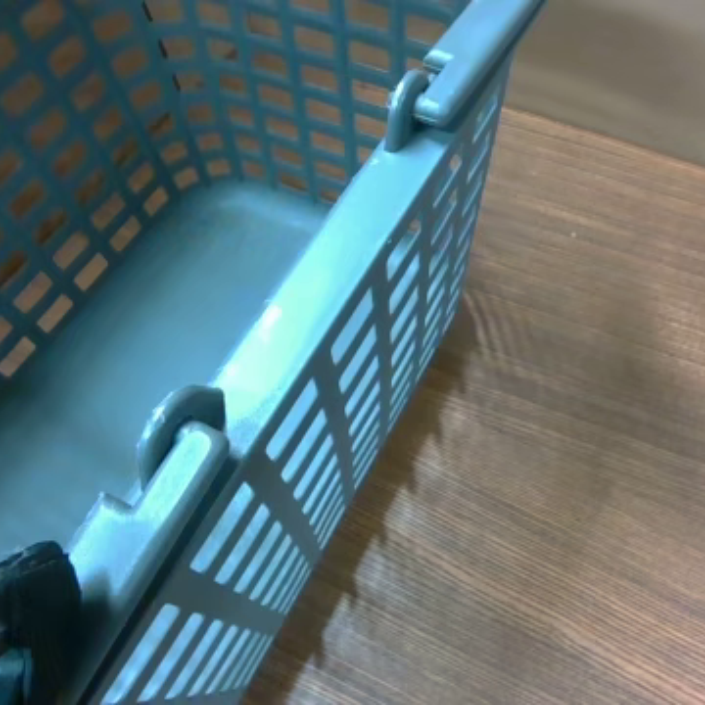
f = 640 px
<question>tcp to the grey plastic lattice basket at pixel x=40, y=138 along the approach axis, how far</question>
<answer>Looks like 30.9 cm.</answer>
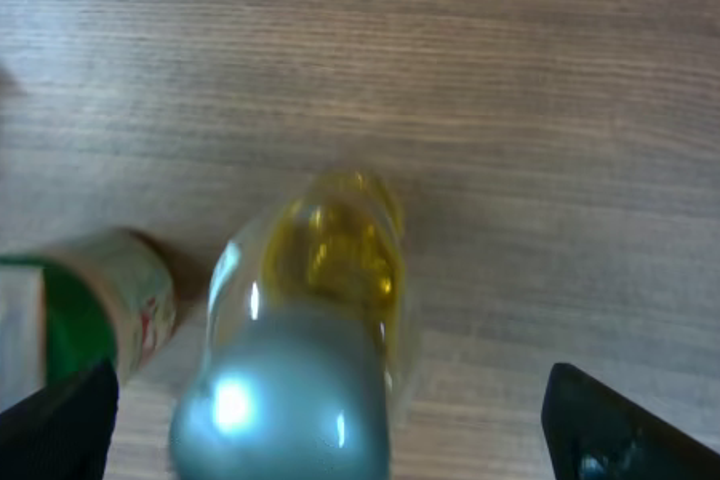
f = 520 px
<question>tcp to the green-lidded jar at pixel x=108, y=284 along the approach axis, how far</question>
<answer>Looks like 8.5 cm.</answer>
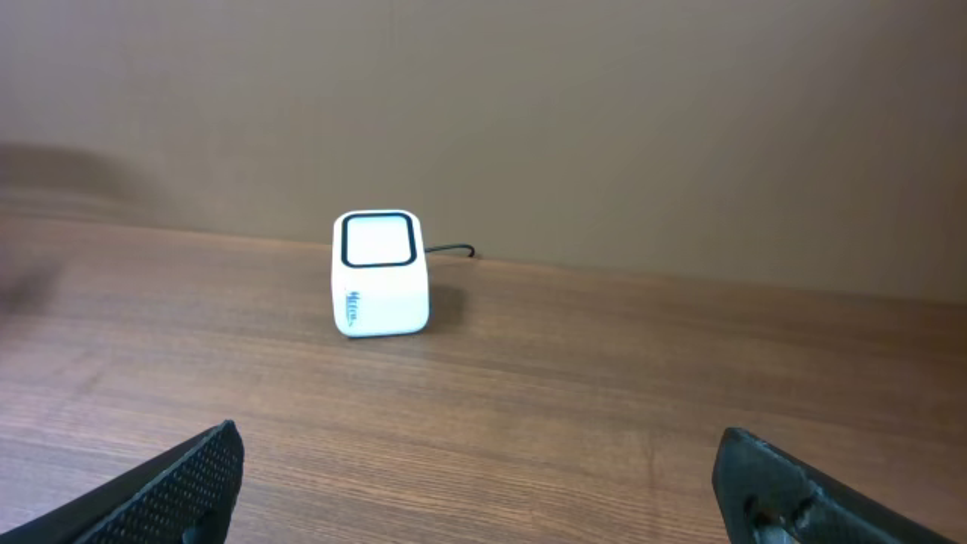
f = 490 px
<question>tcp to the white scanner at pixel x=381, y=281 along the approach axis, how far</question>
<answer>Looks like 33.7 cm.</answer>
